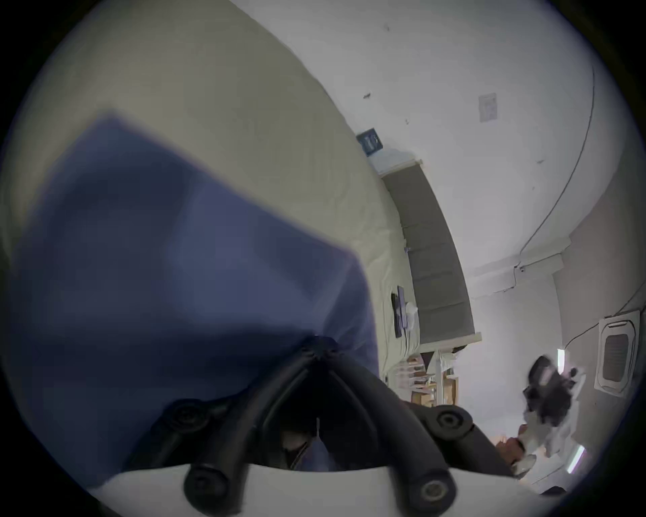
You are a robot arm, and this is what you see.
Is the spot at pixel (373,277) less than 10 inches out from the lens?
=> no
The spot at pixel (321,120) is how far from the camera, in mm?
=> 425 millimetres from the camera.
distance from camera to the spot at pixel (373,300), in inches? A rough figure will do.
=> That's 15 inches.
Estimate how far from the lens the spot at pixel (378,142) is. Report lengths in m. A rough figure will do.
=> Around 1.07 metres.
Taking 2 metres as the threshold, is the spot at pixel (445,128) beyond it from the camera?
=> no
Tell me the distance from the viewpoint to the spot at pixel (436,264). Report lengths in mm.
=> Approximately 865 millimetres.
